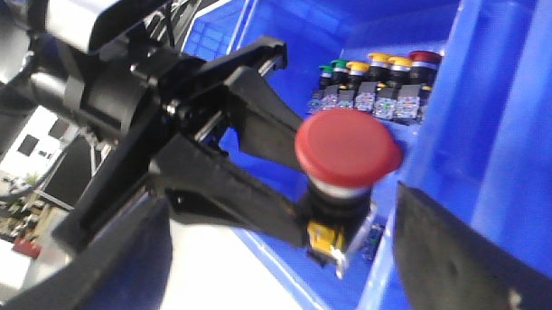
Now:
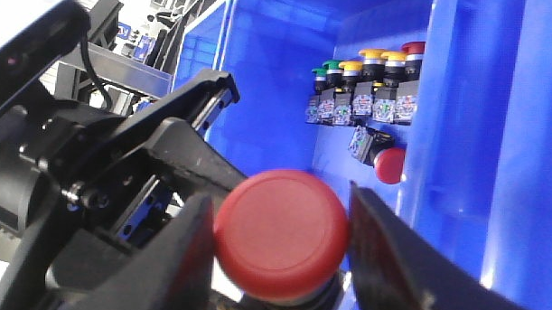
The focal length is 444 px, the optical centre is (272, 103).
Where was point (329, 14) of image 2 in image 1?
[342, 19]
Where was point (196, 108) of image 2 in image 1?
[255, 66]
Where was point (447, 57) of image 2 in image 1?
[466, 50]
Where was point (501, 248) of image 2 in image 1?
[493, 188]
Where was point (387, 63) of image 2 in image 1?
[392, 67]
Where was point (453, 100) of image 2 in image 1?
[466, 85]
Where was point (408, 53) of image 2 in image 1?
[414, 60]
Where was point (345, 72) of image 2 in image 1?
[351, 71]
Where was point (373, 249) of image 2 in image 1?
on the gripper
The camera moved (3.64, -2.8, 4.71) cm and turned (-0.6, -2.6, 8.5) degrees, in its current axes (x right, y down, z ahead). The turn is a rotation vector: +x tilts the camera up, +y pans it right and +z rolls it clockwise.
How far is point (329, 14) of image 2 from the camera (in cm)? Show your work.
Match in image 1: (342, 19)
Lens distortion: small
Without the rotation = (342, 19) rotated by (0.6, 2.6, -8.5) degrees = (349, 3)
Disparity in x = 349 - 329 = 20 px
Pixels from centre = 349 - 272 = 77 px
Depth = (focal length · move right - pixels from centre · move ahead) / disparity = (444 · 3.64 - 77 · 4.71) / 20 = (1616.16 - 362.67) / 20 = 1253.49 / 20 = 62.7 cm
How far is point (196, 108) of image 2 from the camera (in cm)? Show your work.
Match in image 1: (255, 66)
Lens distortion: small
Without the rotation = (255, 66) rotated by (0.6, 2.6, -8.5) degrees = (269, 63)
Disparity in x = 269 - 196 = 73 px
Pixels from centre = 269 - 272 = -3 px
Depth = (focal length · move right - pixels from centre · move ahead) / disparity = (444 · 3.64 - (-3) · 4.71) / 73 = (1616.16 - (-14.13)) / 73 = 1630.29 / 73 = 22.3 cm
